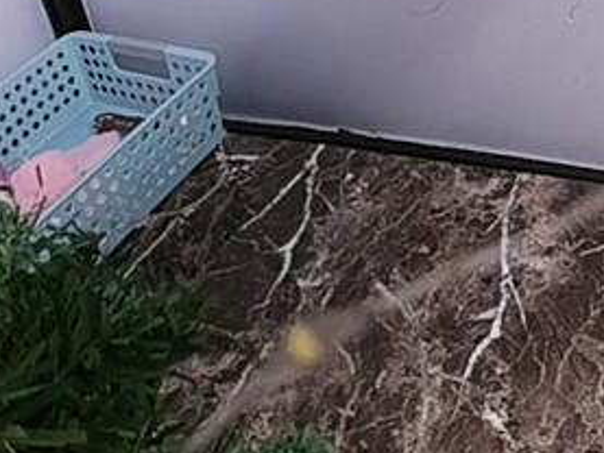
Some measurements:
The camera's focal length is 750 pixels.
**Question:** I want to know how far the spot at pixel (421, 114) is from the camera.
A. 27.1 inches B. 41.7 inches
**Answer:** A. 27.1 inches

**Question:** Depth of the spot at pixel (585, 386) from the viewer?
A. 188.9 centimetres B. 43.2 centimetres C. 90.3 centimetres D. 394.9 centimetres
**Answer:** B. 43.2 centimetres

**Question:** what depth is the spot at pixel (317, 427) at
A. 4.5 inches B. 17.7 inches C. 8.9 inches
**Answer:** B. 17.7 inches

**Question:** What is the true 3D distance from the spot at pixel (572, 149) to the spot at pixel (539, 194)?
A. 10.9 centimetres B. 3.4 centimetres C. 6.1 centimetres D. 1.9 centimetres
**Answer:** A. 10.9 centimetres

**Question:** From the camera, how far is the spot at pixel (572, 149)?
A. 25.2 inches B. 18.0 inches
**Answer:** A. 25.2 inches

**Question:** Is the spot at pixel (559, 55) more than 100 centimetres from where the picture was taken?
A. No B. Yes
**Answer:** A. No

